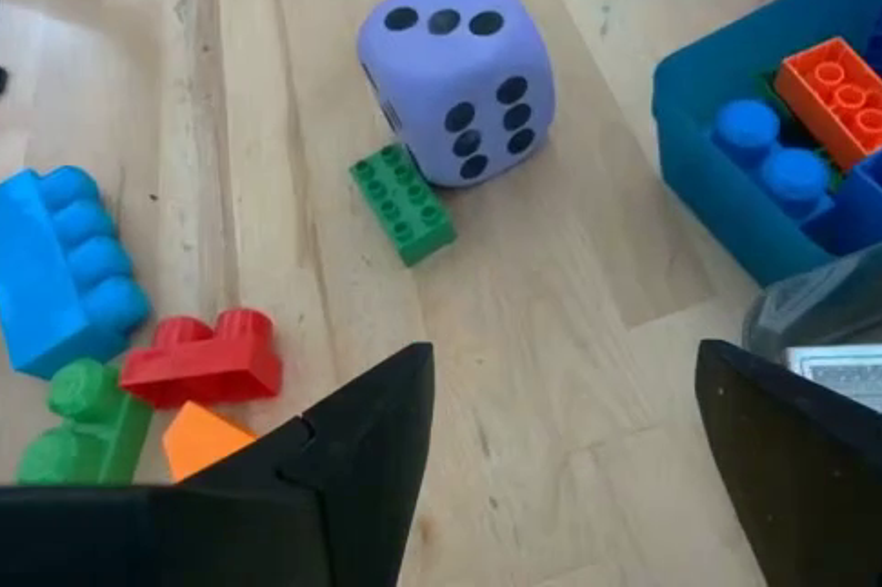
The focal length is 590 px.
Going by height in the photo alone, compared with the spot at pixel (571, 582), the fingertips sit higher.
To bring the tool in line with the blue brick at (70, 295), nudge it left.
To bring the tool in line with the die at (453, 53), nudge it left.
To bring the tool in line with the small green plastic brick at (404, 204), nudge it left.
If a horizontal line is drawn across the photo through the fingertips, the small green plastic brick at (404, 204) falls above it.
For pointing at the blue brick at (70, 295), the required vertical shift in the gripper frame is down.
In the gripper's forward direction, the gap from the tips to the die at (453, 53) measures 18.8 cm.
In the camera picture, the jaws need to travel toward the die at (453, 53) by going up.
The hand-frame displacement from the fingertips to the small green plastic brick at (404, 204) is 6.4 cm to the left, 2.3 cm down and 20.0 cm forward.
